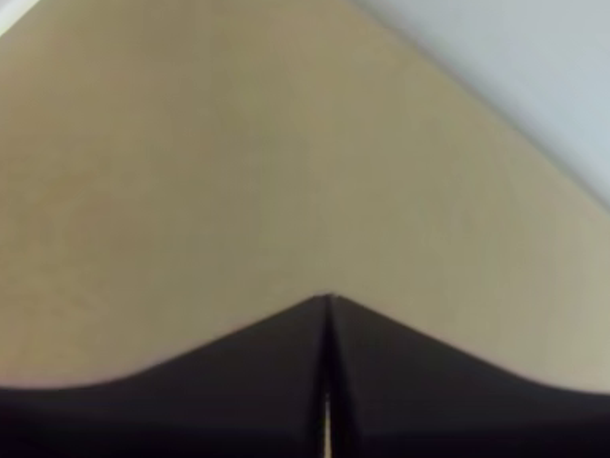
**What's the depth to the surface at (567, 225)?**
roughly 49.5cm

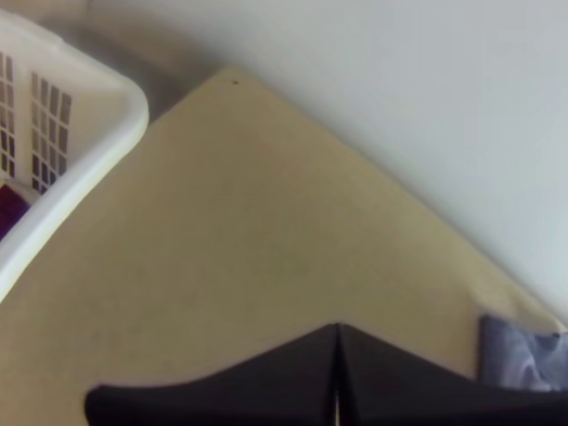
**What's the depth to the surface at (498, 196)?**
roughly 52.8cm

